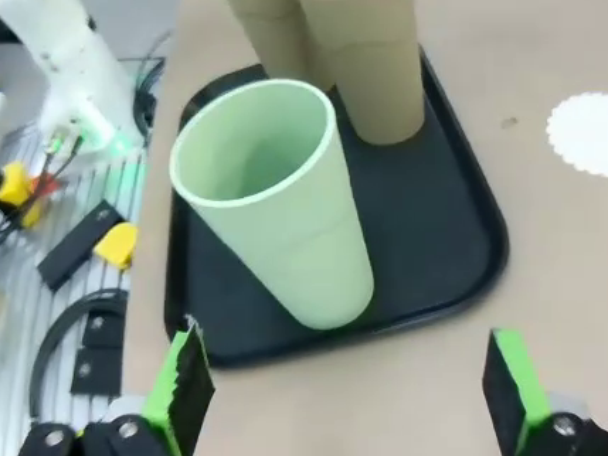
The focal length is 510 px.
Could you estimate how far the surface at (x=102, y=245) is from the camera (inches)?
As far as I can tell, the surface at (x=102, y=245) is 26.3 inches from the camera.
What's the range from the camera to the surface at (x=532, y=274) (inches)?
The surface at (x=532, y=274) appears at a camera distance of 12.9 inches.
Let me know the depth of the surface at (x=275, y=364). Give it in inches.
The depth at the surface at (x=275, y=364) is 13.8 inches.
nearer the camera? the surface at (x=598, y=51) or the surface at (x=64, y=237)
Comparing the surface at (x=598, y=51) with the surface at (x=64, y=237), the nearer to the camera is the surface at (x=598, y=51).
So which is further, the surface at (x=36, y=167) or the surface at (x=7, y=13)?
From the camera's viewpoint, the farther of the surface at (x=36, y=167) and the surface at (x=7, y=13) is the surface at (x=36, y=167).
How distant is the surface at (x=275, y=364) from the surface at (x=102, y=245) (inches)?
The straight-line distance between the surface at (x=102, y=245) and the surface at (x=275, y=364) is 16.2 inches.
